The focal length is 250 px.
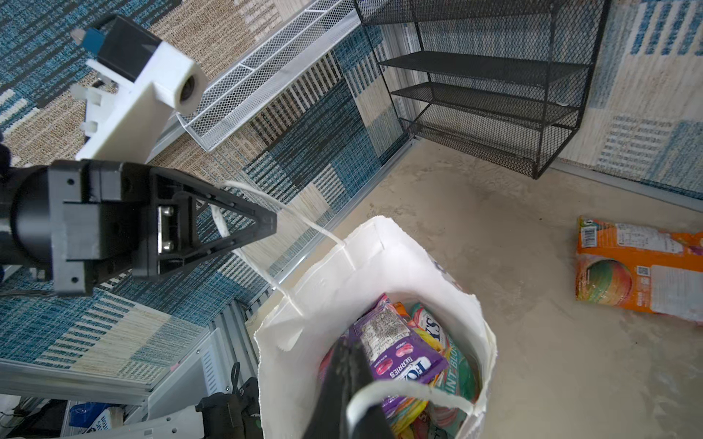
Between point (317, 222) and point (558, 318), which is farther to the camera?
point (317, 222)

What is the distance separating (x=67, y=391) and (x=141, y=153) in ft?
2.211

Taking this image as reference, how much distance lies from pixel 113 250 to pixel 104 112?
0.081 meters

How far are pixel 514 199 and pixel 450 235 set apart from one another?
0.140 m

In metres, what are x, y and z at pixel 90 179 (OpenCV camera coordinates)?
(-0.126, -0.017, 0.121)

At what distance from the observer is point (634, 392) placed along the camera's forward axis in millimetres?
299

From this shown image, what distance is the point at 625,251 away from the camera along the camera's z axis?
0.349 metres

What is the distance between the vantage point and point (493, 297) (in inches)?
16.59

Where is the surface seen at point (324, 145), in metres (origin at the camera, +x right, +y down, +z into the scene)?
(-0.059, -0.175, 0.649)

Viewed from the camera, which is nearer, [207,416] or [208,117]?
[207,416]

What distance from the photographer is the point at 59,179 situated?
11.5 cm

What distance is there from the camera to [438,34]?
1.770 ft

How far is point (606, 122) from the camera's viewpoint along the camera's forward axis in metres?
0.422

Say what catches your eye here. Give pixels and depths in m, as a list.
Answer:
- purple packet (399, 349): 0.239 m
- orange packet (639, 270): 0.334 m

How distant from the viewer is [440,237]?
0.523 meters

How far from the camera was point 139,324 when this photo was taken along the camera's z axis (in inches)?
22.41

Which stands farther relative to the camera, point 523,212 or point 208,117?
point 523,212

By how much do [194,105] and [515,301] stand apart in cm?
49.2
